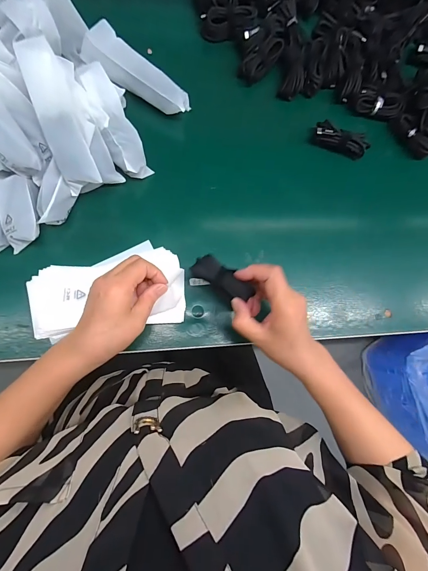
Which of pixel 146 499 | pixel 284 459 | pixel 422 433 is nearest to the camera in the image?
pixel 146 499

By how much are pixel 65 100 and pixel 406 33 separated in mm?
522

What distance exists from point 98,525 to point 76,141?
1.186ft

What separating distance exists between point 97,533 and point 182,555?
0.172 ft

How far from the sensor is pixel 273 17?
1.424 feet

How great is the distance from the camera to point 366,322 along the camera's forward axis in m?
0.40

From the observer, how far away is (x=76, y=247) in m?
0.41

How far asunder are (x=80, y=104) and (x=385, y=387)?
1.23 metres

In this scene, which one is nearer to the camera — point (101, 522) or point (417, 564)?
point (101, 522)

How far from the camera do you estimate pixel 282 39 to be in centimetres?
42.5

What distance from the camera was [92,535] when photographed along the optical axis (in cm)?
16.9

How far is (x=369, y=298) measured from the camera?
0.40 m

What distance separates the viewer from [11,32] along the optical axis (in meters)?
0.37

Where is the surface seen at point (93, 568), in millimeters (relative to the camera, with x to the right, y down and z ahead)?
(-65, 154, 156)

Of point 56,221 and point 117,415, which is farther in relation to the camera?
point 56,221

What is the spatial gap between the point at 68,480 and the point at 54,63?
40.9 cm

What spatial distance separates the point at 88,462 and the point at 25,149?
32.0cm

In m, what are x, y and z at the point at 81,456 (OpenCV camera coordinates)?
(-0.100, 0.129, 0.216)

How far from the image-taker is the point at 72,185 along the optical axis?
13.96 inches

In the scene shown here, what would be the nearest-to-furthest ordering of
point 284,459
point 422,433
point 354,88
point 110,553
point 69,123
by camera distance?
point 110,553 < point 284,459 < point 69,123 < point 354,88 < point 422,433

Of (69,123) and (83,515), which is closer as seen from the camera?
(83,515)

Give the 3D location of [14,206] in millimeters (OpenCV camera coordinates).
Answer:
(-240, -95, 343)

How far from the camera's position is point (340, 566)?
0.595 ft
